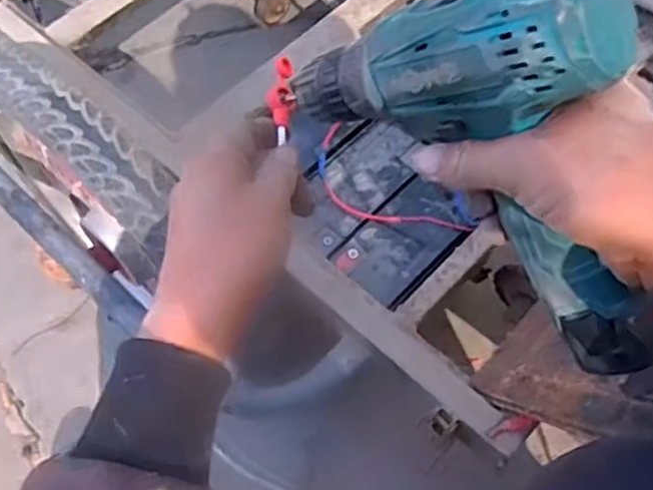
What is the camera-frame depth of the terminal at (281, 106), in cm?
44.1
